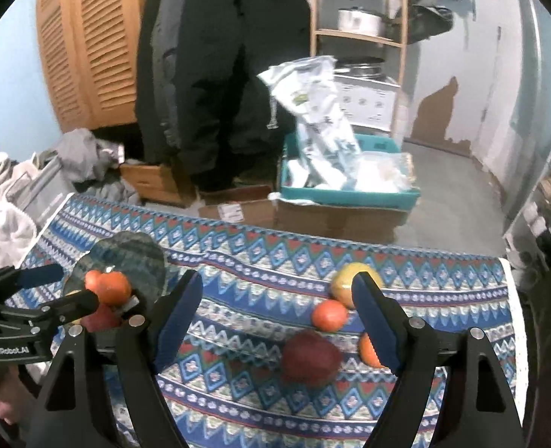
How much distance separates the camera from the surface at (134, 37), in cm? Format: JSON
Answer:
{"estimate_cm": 44.8}
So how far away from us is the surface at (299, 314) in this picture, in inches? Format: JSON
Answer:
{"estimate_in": 12.5}
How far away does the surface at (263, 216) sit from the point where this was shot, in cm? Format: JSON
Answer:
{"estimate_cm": 80.5}
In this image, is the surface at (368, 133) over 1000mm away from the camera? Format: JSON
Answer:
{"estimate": false}
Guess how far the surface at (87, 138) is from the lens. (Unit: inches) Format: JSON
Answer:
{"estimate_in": 26.3}
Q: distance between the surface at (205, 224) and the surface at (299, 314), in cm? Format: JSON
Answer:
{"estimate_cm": 23.3}
